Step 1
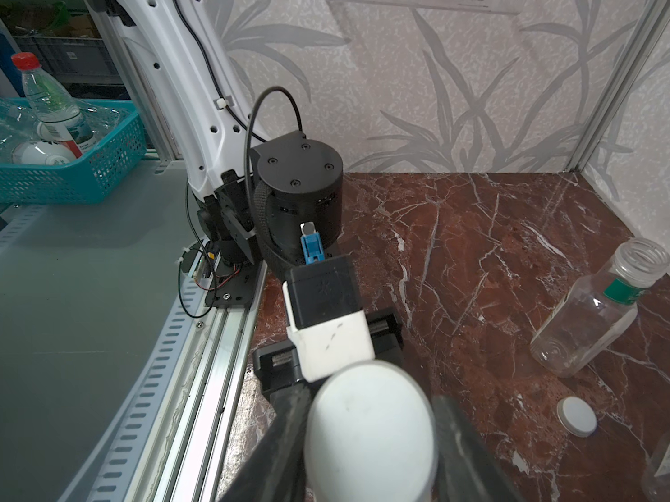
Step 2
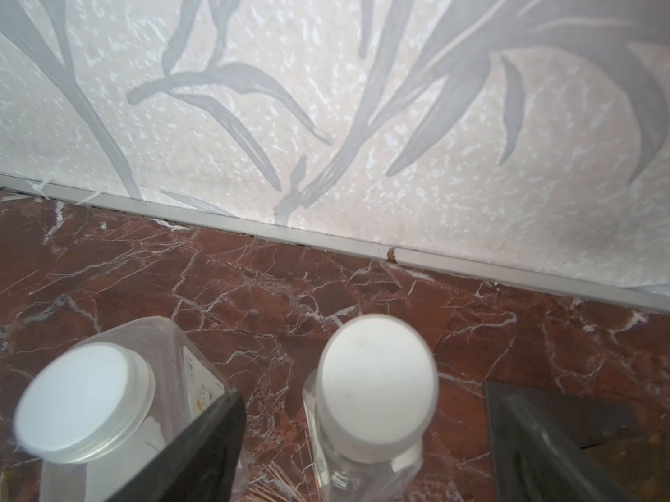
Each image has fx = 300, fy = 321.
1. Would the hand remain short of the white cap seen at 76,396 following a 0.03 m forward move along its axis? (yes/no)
No.
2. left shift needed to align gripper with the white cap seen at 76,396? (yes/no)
Yes.
